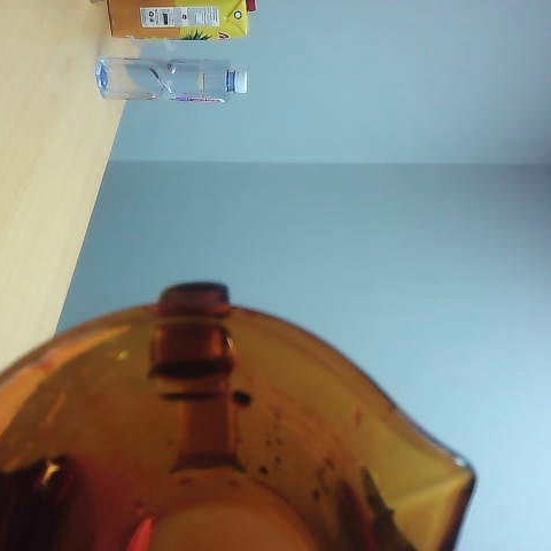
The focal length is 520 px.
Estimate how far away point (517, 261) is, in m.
2.17
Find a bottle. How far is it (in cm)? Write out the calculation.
Pixel: (171, 77)
Edge pixels: (95, 77), (246, 83)
Size in pixels = sqrt((246 - 95)^2 + (83 - 77)^2) = 151 px
Physical size ≈ 23.5 cm
Depth = focal length * physical size / size in pixels = 520 * 23.5 / 151 = 80.9 cm
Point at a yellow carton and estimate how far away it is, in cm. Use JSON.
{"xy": [178, 18], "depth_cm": 84.9}
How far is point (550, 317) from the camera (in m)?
2.00
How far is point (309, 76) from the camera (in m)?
2.19
